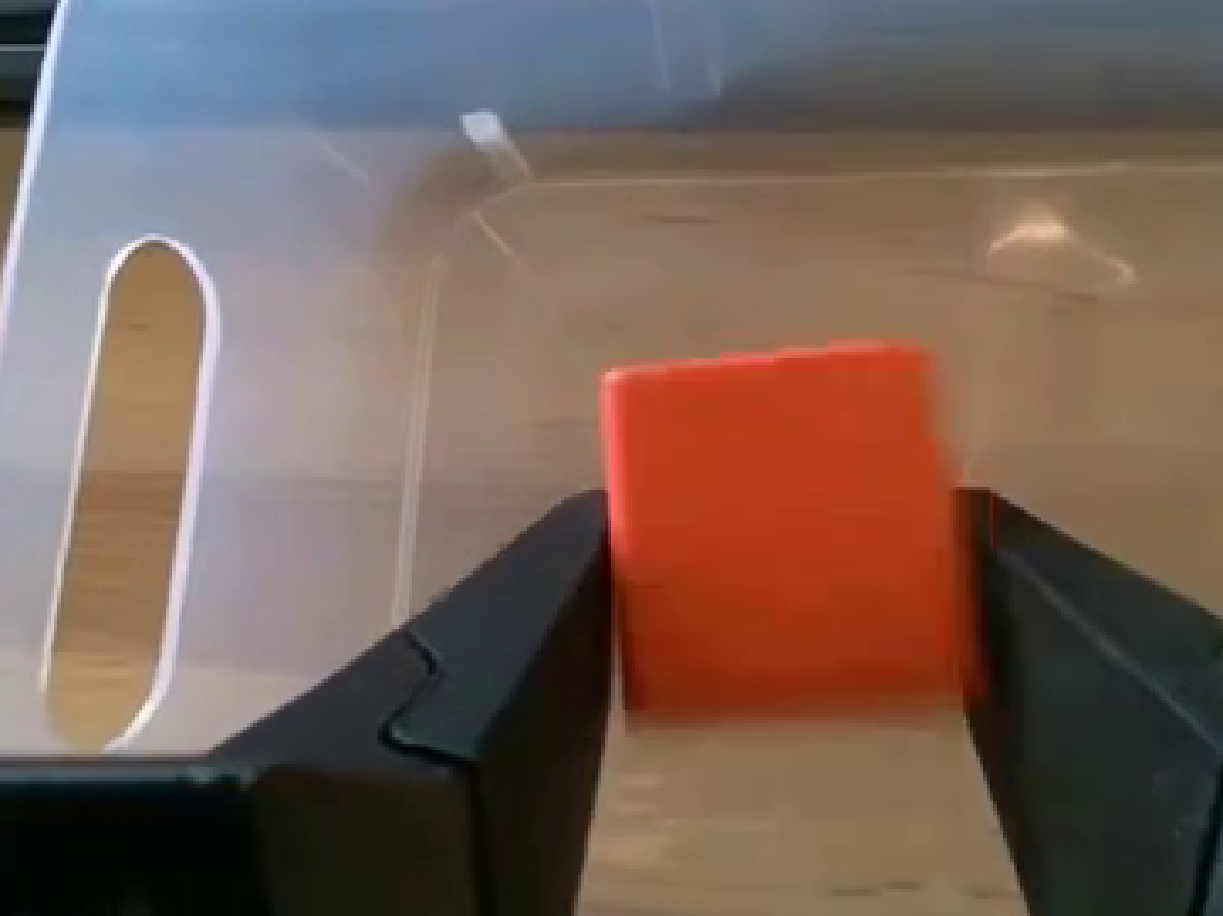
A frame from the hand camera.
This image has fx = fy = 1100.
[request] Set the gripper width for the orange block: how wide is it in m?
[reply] 0.029 m.
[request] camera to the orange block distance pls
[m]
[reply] 0.095 m.
